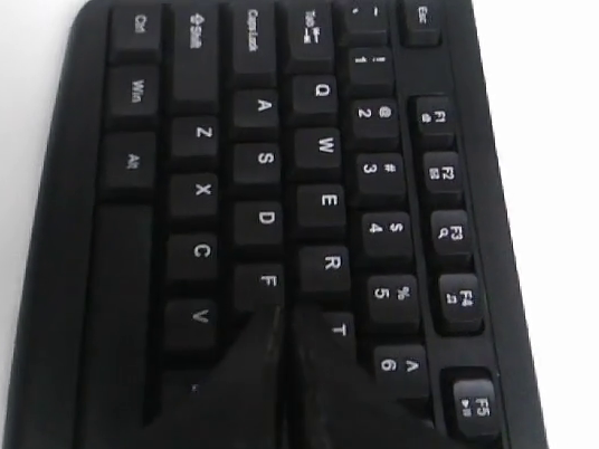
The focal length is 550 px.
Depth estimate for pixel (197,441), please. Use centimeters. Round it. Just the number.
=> 6
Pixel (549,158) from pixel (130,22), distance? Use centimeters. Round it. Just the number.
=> 15
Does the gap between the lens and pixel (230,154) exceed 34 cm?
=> no
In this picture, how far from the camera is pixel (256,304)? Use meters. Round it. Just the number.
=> 0.15
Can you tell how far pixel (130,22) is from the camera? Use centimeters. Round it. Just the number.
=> 18
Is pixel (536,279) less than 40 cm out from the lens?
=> yes
